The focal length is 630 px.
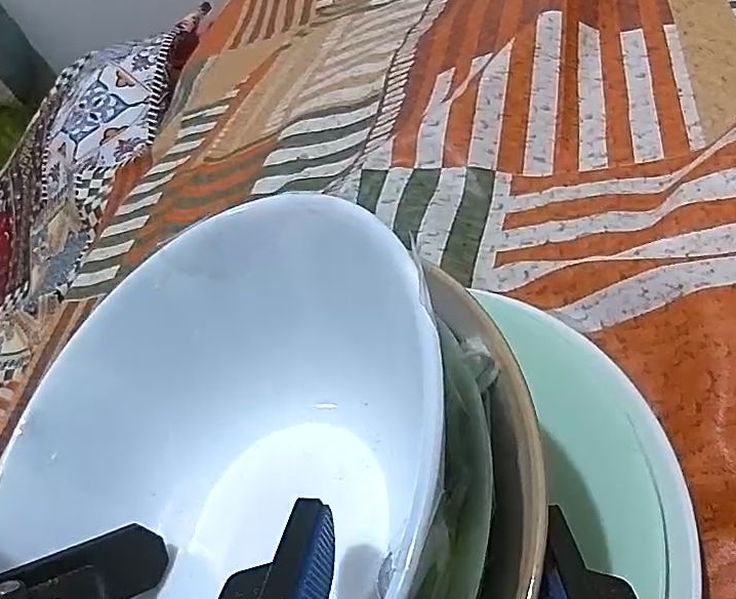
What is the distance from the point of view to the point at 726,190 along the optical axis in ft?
0.624

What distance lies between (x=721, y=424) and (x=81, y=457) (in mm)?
175

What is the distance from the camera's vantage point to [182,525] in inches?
6.45

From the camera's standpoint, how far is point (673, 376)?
6.18 inches

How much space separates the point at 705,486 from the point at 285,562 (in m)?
0.106

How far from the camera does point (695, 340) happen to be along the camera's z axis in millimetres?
158

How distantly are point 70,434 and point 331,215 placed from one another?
100mm

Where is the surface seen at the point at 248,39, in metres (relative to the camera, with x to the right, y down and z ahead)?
(-0.146, -0.314, 0.710)

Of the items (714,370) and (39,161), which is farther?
(39,161)

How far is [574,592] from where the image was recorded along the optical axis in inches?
3.23

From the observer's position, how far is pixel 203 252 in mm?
159

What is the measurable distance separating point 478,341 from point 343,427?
4.9cm

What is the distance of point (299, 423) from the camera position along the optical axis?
0.521ft

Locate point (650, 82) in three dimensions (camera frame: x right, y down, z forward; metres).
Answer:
(0.129, -0.105, 0.265)

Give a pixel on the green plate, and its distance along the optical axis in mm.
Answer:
[601, 428], 144 mm

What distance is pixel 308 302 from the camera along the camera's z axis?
15.0 cm

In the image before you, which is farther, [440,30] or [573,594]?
[440,30]

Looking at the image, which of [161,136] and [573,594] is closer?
[573,594]
